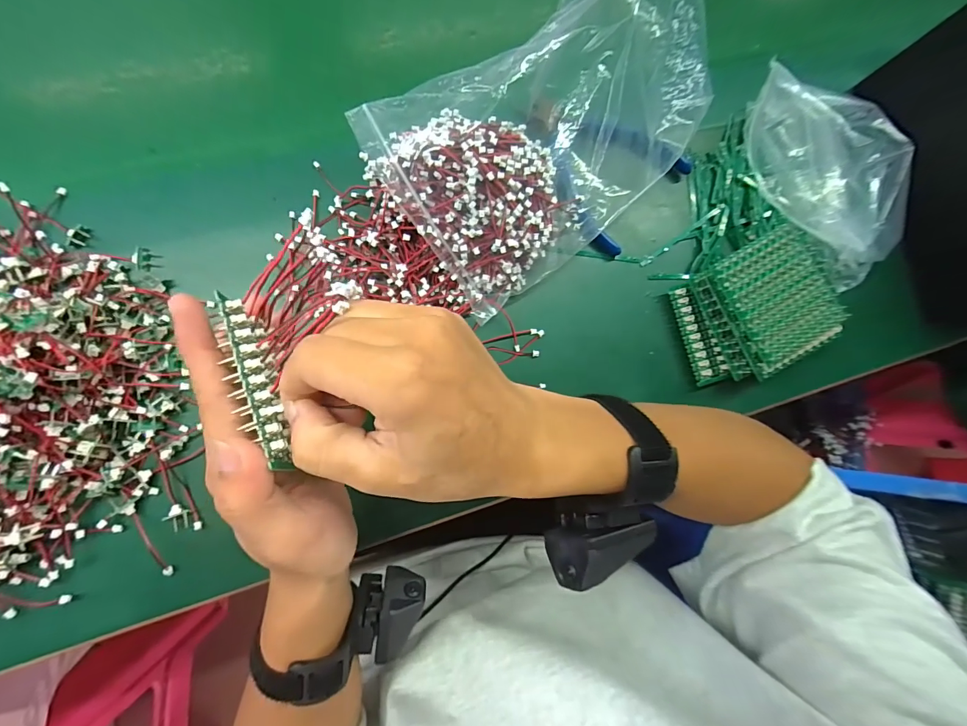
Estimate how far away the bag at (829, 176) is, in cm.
32.4
